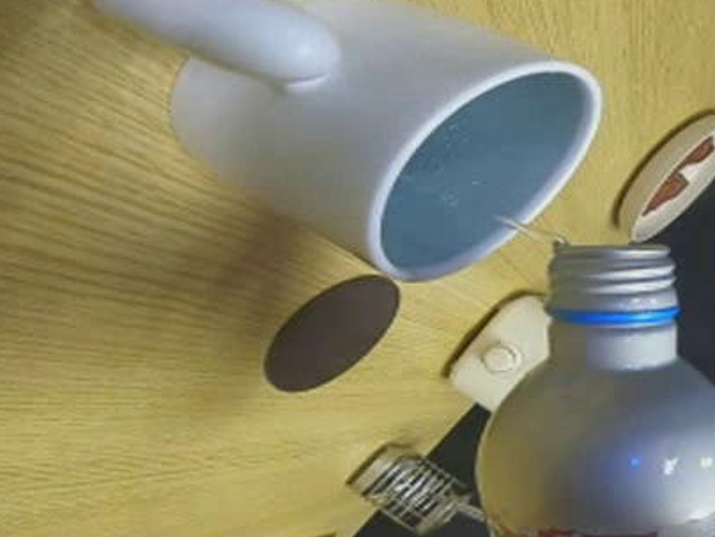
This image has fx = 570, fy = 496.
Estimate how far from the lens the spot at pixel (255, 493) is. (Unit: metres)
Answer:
0.373
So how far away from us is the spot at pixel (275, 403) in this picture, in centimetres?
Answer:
32.5
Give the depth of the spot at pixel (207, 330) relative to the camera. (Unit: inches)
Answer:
9.7
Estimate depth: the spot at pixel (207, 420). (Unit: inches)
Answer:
11.3
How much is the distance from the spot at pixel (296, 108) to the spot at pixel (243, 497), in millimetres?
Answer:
322
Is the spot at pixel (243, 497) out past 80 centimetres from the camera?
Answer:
No.
